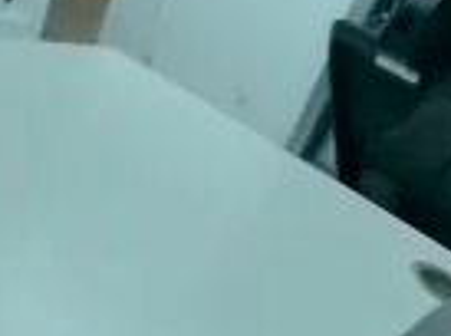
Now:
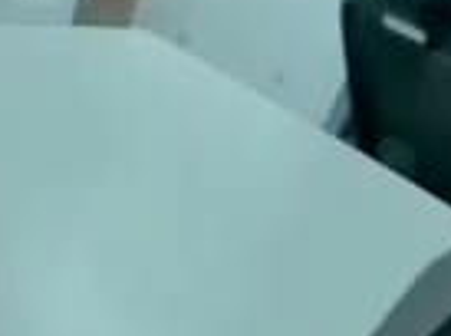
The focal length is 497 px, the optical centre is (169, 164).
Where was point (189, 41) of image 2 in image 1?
[154, 61]
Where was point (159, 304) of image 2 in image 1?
[123, 294]
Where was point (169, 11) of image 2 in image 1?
[135, 31]
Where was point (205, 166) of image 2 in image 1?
[167, 174]
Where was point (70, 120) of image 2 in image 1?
[41, 127]
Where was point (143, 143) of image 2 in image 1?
[109, 151]
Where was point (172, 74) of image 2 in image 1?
[138, 89]
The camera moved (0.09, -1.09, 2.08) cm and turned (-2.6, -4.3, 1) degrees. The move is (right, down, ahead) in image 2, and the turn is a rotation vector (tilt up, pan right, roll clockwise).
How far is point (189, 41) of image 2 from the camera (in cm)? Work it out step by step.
Match in image 1: (154, 61)
Lens distortion: small
Corrected for the turn = (154, 61) rotated by (2.6, 4.3, -1) degrees = (189, 37)
Parallax in y = 37 - 41 = -4 px, too small to triangulate
Estimated depth ≈ 252.3 cm
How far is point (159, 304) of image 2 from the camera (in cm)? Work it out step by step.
Match in image 1: (123, 294)
Lens distortion: small
Corrected for the turn = (123, 294) rotated by (2.6, 4.3, -1) degrees = (163, 270)
Parallax in y = 270 - 304 = -34 px
Pixels from centre = 270 - 164 = 106 px
Depth = (focal length × move down - pixels from centre × move ahead) / parallax = (497 × (-1.09) - 106 × 2.08) / (-34) = (-541.73 - 220.48) / (-34) = -762.21 / (-34) = 22.4 cm
